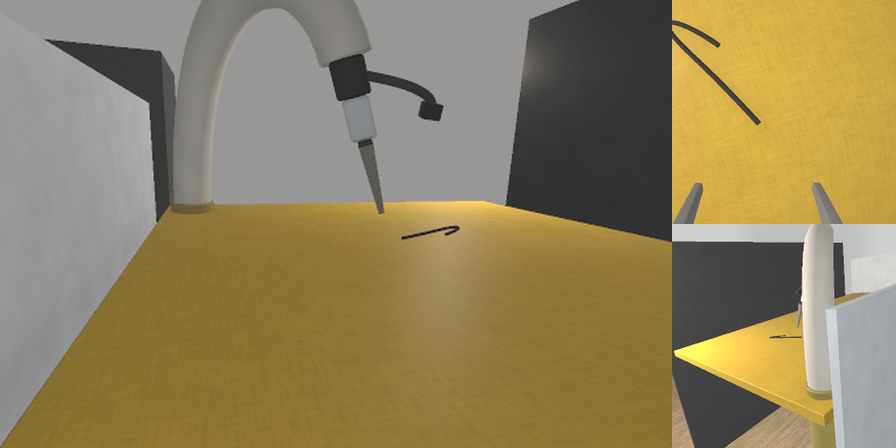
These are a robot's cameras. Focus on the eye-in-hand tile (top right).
Q: Depth estimate for the point at [785, 36], please.
[1] 86.3 cm
[2] 18.7 cm
[3] 185.5 cm
[4] 40.1 cm
A: [2]
Q: Let me know the depth of the point at [684, 82].
[1] 19.1 cm
[2] 12.3 cm
A: [1]
Q: If you stretched a string from the point at [679, 3] straight to the point at [700, 116], how long would it be?
[1] 3.4 cm
[2] 14.8 cm
[3] 7.1 cm
A: [2]
Q: What's the range from the camera to the point at [814, 12]?
[1] 79.5 cm
[2] 8.9 cm
[3] 18.5 cm
[4] 38.3 cm
A: [3]
Q: Can you tell how far the point at [679, 69] is from the camera?
[1] 31.4 cm
[2] 19.1 cm
[3] 7.0 cm
[4] 11.6 cm
A: [2]
